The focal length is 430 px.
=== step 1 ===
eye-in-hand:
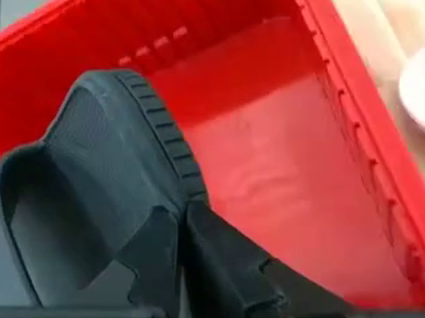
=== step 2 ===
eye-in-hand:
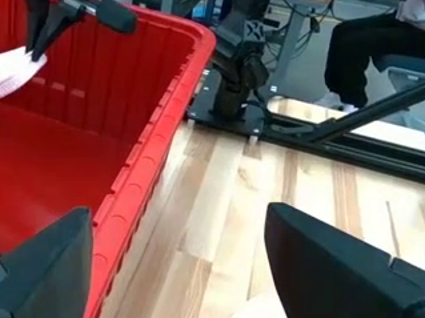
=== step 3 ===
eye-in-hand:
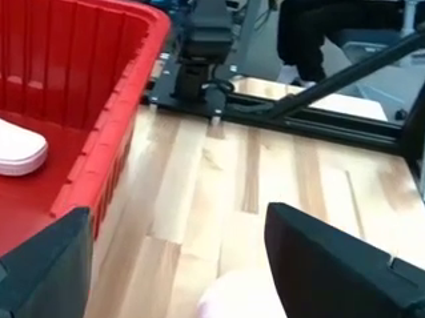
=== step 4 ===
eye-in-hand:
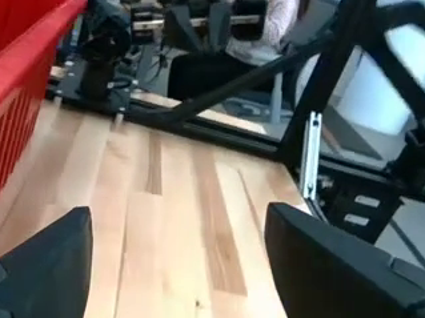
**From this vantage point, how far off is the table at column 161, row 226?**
Roughly 505 millimeters.

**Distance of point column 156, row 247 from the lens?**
Roughly 467 millimeters.

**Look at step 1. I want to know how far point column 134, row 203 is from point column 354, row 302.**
Roughly 424 millimeters.

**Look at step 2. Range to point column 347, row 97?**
Roughly 2529 millimeters.

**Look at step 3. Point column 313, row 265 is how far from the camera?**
Roughly 86 millimeters.

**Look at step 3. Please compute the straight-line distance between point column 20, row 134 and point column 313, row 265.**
Roughly 536 millimeters.

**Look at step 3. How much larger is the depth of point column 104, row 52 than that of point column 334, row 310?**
Roughly 478 millimeters.

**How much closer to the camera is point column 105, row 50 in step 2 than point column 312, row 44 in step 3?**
1886 millimeters.

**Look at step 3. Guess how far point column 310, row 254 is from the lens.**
Roughly 87 millimeters.

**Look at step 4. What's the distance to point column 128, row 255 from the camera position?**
Roughly 436 millimeters.

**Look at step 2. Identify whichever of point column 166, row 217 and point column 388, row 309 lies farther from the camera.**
Point column 166, row 217.

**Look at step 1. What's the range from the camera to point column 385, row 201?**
Roughly 344 millimeters.

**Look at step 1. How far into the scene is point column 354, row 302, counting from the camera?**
Roughly 481 millimeters.

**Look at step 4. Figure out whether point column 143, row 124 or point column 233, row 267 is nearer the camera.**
Point column 233, row 267.

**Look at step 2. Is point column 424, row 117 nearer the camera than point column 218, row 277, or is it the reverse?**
Point column 218, row 277.

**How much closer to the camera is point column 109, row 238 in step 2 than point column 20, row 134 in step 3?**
311 millimeters.

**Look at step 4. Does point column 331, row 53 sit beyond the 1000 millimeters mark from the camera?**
Nope.

